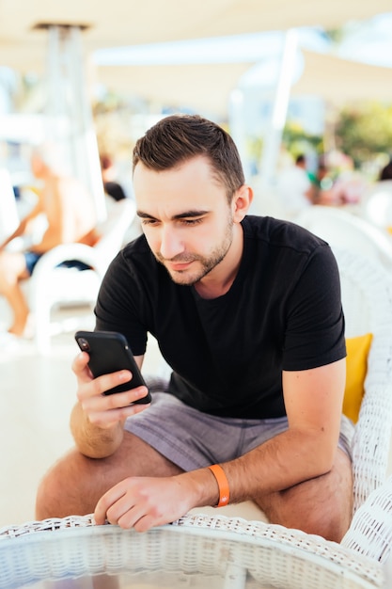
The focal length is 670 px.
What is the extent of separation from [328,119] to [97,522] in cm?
3604

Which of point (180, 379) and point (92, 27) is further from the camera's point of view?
point (92, 27)

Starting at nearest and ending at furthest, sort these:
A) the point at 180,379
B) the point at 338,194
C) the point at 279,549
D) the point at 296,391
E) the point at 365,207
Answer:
the point at 279,549 < the point at 296,391 < the point at 180,379 < the point at 365,207 < the point at 338,194

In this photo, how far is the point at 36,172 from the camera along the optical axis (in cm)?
537

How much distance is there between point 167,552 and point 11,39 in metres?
7.29

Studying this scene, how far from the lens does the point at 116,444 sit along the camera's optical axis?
163 cm

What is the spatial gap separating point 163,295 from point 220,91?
13134mm

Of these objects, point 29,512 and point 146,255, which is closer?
point 146,255

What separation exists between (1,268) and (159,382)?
3.10 meters

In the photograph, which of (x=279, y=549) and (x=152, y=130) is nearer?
(x=279, y=549)

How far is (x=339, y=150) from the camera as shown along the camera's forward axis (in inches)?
1280

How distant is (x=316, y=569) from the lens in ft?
3.51

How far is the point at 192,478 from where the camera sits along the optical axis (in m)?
1.39

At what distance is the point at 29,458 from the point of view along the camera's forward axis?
9.48ft

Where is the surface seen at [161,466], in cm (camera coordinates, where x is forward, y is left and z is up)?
(175, 9, -44)

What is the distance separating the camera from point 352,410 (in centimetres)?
198

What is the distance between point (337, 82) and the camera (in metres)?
12.5

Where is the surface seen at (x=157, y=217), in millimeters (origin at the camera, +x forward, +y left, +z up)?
(1514, 86, 172)

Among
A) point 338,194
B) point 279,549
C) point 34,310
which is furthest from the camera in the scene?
point 338,194

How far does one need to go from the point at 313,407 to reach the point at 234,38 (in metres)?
8.09

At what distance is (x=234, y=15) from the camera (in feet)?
23.4

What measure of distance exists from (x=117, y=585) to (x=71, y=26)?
6.44m

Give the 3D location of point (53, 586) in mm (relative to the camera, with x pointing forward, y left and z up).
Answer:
(1142, 242, -494)
